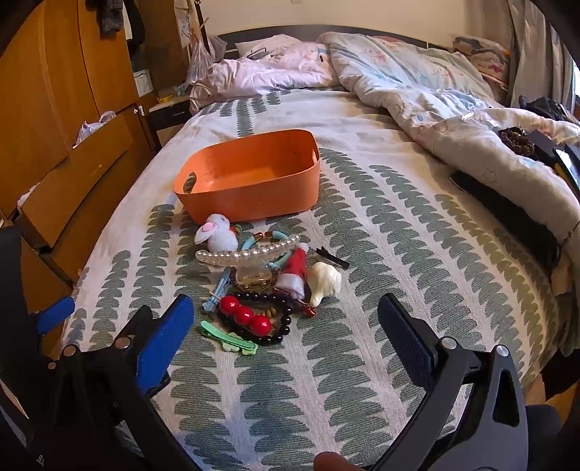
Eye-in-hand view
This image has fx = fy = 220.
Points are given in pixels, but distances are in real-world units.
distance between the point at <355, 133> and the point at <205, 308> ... 45.9 cm
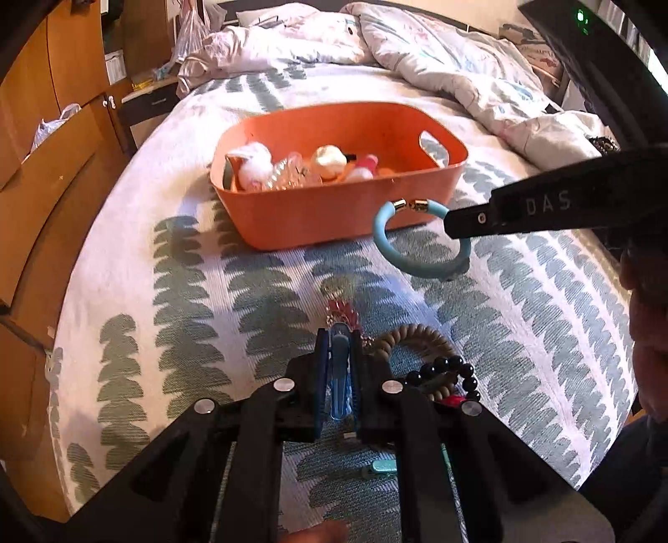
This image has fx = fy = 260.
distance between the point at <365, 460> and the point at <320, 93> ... 59.6 cm
